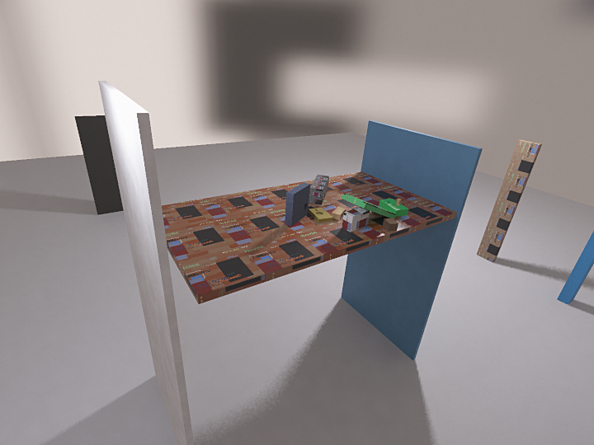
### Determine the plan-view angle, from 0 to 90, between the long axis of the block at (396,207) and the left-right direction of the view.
68 deg

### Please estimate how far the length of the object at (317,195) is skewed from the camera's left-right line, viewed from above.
77 deg

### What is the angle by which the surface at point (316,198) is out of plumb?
0 deg

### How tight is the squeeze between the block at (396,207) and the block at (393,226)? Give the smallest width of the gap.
8.4 centimetres

